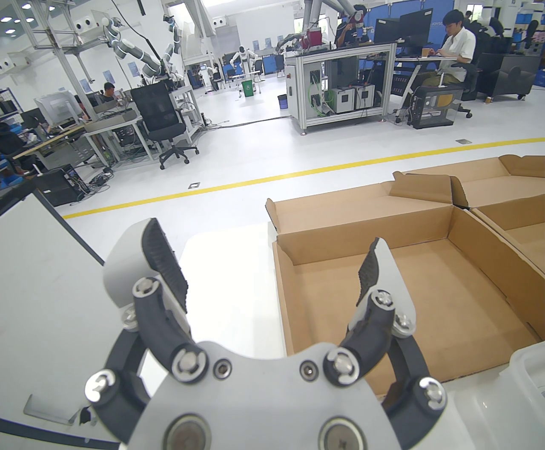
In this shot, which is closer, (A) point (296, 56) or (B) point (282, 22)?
(A) point (296, 56)

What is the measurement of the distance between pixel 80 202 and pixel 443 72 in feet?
16.131

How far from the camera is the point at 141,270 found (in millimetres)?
81

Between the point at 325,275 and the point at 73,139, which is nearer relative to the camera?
the point at 325,275

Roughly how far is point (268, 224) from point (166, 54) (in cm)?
451.0

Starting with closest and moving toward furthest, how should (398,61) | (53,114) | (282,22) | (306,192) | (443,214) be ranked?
(443,214) → (306,192) → (398,61) → (53,114) → (282,22)

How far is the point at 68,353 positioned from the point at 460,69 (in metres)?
4.196

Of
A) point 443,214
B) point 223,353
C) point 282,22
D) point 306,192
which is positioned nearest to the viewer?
point 223,353

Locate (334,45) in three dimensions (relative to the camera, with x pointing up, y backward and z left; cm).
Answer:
(253.0, -268.6, -95.2)

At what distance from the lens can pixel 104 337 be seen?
49.6 cm

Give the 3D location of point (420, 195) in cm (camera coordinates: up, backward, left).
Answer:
(6.7, -41.0, -32.0)

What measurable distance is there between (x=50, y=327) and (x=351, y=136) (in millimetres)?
2949

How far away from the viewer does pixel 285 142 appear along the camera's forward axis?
8.960 feet

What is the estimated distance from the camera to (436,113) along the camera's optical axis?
2.409 metres

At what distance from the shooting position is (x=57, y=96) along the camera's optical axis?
109.94 inches

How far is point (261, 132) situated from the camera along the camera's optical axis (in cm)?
322.3

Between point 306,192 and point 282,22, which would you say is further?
point 282,22

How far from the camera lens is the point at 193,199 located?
2.052m

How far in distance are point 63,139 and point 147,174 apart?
1.609 m

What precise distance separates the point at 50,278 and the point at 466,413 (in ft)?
2.341

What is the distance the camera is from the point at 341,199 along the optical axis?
55.1 centimetres

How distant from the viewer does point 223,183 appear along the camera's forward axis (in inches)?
86.43

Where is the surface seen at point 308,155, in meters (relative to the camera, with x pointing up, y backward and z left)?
(0.826, -2.335, -0.492)
